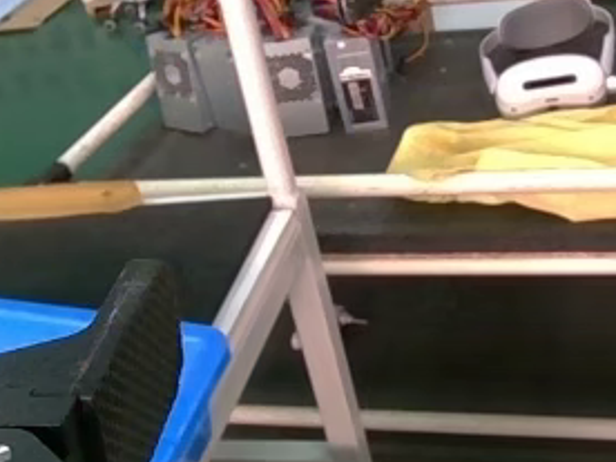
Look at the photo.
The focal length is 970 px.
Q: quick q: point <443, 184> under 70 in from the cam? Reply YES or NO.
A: YES
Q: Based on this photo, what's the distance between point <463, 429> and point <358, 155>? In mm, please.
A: 414
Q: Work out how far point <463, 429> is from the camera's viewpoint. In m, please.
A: 1.359
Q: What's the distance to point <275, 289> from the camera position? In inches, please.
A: 30.0
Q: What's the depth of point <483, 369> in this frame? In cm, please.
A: 143.8
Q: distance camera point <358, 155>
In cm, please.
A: 132.8
